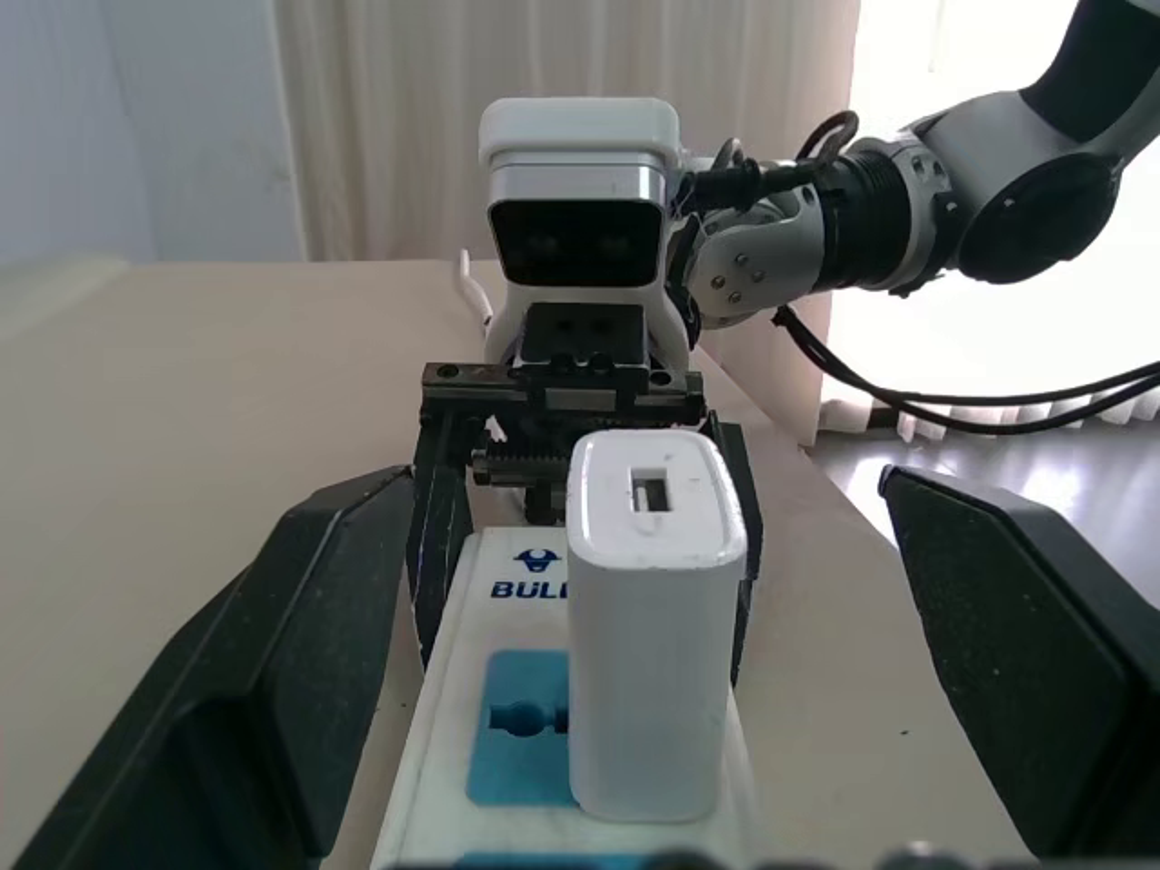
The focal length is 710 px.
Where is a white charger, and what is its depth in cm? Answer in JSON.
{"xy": [653, 642], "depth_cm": 9.3}
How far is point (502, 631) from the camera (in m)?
0.146
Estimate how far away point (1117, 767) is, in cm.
6.0
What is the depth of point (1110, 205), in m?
0.275
